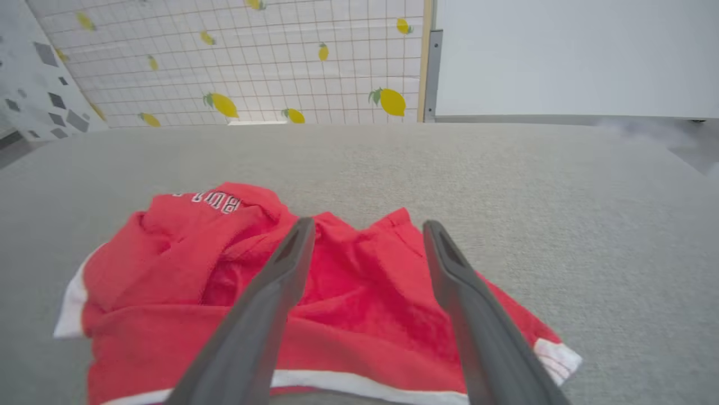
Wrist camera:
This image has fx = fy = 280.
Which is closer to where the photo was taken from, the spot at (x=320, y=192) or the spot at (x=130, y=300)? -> The spot at (x=130, y=300).
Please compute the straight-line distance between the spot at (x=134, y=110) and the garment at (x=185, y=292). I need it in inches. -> 48.8 inches.
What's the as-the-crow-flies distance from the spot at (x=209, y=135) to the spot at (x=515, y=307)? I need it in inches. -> 17.6 inches.
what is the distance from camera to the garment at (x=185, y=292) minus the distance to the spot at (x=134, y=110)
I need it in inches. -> -35.1 inches.
